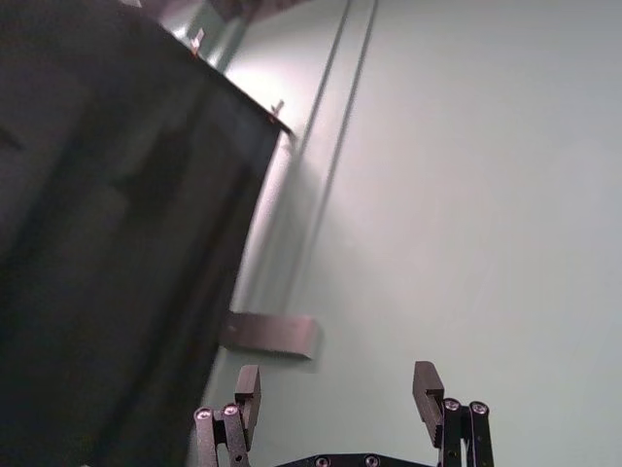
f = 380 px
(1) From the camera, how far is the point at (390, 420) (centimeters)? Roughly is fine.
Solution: 70 cm or so.
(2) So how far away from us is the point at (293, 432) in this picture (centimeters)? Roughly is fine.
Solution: The point at (293, 432) sits about 78 cm away.
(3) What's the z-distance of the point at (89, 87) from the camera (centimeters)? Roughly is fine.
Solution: Roughly 84 cm from the viewpoint.
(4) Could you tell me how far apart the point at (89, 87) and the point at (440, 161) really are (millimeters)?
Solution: The distance is about 832 mm.
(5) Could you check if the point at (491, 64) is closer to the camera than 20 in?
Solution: No
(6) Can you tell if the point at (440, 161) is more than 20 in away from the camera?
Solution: Yes
